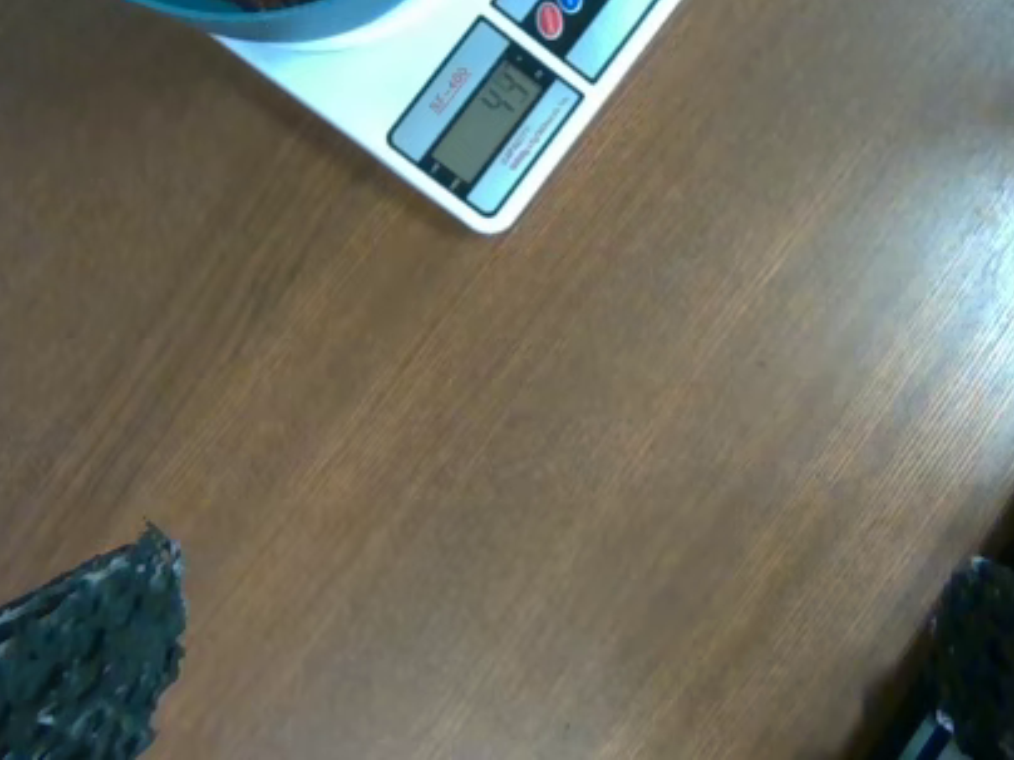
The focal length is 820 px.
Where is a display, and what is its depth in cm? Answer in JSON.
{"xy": [475, 136], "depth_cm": 34.3}
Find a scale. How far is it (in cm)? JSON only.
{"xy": [468, 84], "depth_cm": 34.3}
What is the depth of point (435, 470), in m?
0.35
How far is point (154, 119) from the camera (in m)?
0.36
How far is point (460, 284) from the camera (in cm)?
35.7
